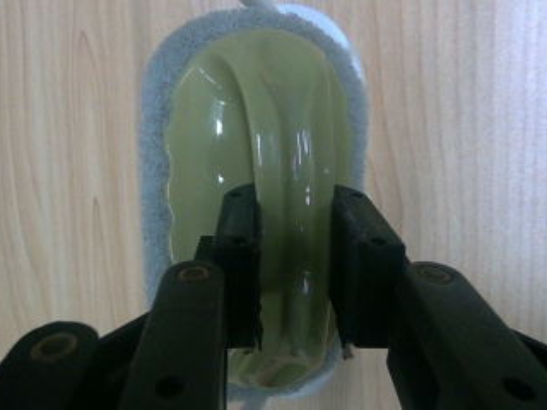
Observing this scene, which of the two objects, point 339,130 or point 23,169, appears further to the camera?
point 23,169

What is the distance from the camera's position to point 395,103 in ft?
0.531

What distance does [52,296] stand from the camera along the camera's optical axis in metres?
0.241

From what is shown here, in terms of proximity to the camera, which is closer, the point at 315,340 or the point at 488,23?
the point at 315,340

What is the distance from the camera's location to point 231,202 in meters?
0.095

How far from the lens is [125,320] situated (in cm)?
22.2

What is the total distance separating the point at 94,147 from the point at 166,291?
0.589 ft

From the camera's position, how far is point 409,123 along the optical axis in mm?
161

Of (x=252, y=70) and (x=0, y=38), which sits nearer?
(x=252, y=70)

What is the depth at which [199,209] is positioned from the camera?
11.9cm

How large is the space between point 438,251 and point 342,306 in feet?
0.306

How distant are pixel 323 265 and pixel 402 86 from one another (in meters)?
0.100

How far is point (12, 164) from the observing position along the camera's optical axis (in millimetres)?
240

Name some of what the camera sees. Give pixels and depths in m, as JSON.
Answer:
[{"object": "olive-green scrubber", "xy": [272, 128], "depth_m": 0.096}]

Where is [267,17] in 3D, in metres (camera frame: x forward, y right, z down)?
(0.132, -0.002, -0.067)

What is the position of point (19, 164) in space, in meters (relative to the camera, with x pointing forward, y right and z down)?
(0.238, -0.169, -0.027)

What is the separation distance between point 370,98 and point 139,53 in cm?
12.6

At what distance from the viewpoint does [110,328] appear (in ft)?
0.744
